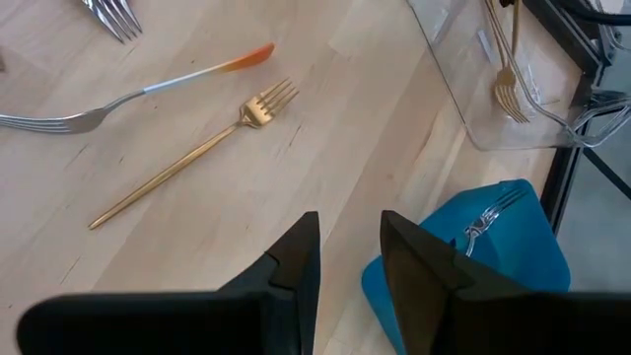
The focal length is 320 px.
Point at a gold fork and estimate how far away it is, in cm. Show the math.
Position in the image: (261, 107)
Edge pixels: (92, 222), (294, 87)
Size in pixels = √((294 - 92)² + (222 - 87)²) = 243 px
Real size ≈ 18.8 cm
Depth = focal length × real size / size in pixels = 320 × 18.8 / 243 = 24.8 cm
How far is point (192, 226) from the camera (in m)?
0.246
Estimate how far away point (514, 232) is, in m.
0.340
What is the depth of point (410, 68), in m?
0.341
